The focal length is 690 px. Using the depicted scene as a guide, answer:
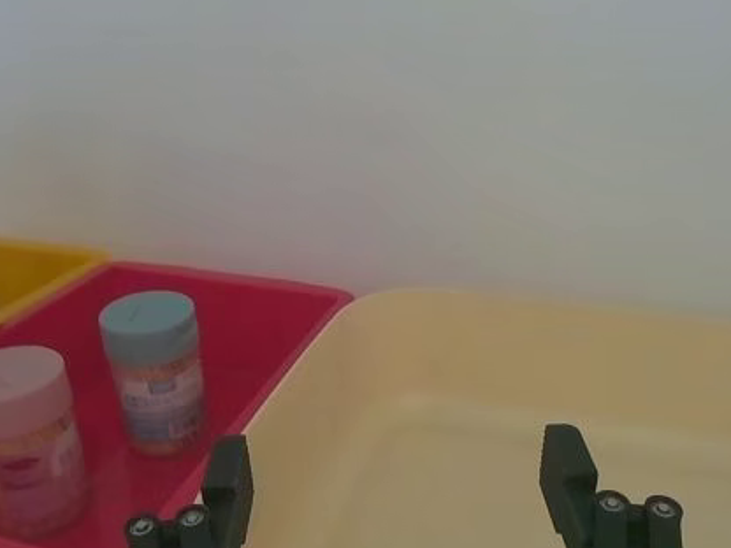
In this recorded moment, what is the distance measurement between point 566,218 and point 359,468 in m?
0.18

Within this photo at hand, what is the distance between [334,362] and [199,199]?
0.17 metres

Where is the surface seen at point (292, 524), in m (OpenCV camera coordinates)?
(-0.033, 0.113, 0.304)

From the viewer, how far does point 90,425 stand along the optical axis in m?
0.38

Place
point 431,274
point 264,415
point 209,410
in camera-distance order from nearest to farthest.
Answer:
point 264,415, point 209,410, point 431,274

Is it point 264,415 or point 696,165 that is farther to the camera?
point 696,165

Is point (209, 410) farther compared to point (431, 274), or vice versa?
point (431, 274)

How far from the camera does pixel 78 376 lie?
39.9cm

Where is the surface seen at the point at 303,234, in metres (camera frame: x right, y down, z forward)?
(-0.041, -0.025, 0.454)

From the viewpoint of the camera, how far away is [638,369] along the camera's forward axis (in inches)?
14.62

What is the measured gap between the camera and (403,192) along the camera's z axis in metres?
0.42

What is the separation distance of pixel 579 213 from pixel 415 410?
0.15 meters

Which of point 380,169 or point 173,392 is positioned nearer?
point 173,392

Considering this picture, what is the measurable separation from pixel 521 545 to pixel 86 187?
372 millimetres

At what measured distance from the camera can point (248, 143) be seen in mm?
441

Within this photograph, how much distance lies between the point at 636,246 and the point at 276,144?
0.22 meters

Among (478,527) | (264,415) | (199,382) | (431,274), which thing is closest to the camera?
(264,415)

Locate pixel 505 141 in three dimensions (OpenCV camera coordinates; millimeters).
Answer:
(78, -74, 393)

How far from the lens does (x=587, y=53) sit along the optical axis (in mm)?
362

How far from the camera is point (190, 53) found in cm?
42.8

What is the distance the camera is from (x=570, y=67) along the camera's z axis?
0.37m

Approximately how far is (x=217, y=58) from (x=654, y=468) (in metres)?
0.34

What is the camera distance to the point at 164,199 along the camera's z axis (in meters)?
0.47
